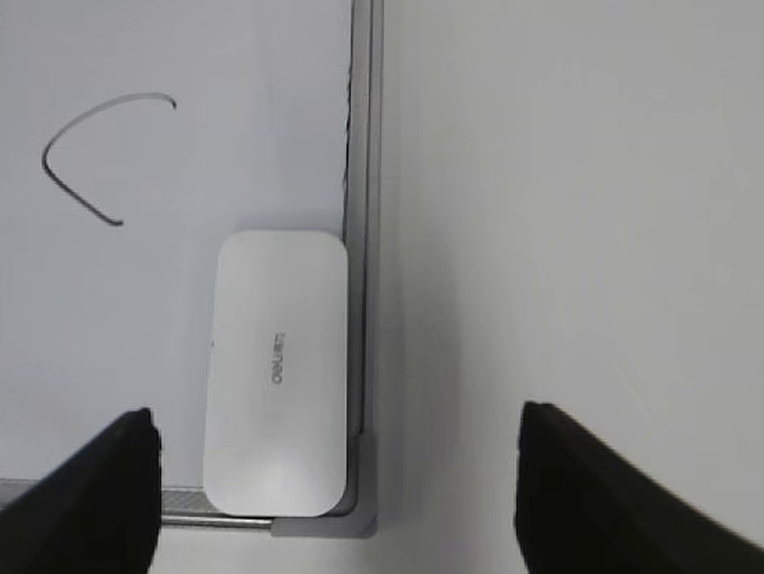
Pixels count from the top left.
The white eraser, relative to the gripper: left side or right side?
Answer:
left
